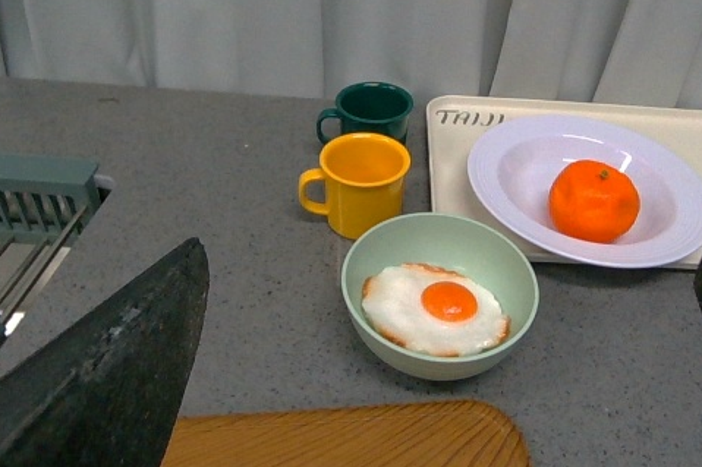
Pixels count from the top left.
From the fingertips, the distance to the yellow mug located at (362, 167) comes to 17.0 inches.
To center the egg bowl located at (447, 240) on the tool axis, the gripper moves 1.3 inches to the right and 8.8 inches down.
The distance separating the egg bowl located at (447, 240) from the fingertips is 14.4 inches.
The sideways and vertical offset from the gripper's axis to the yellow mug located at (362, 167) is 1.5 inches to the left and 8.3 inches down.
